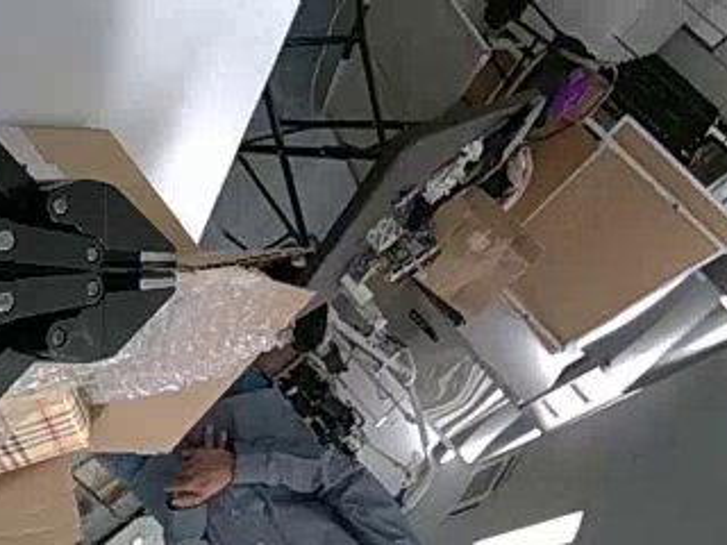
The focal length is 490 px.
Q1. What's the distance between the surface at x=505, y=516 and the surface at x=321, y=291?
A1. 372.1 centimetres

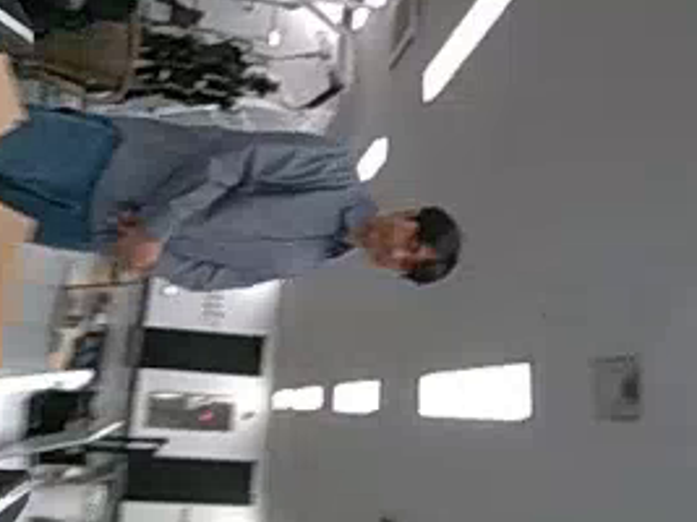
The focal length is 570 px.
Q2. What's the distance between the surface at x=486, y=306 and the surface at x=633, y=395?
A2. 122.8 centimetres

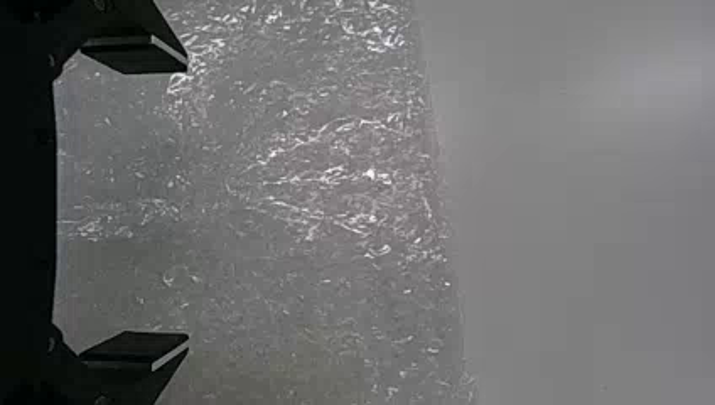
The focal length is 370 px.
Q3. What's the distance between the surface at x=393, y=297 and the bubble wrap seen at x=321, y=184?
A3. 7.1 centimetres

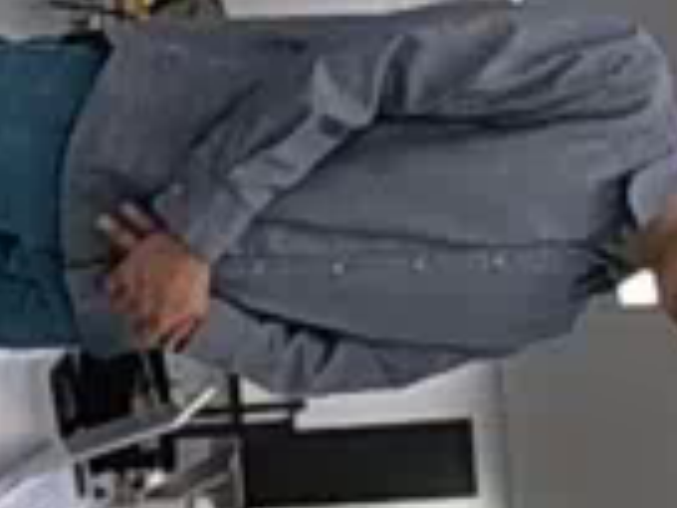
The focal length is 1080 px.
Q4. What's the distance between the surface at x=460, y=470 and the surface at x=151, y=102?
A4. 891.0 centimetres

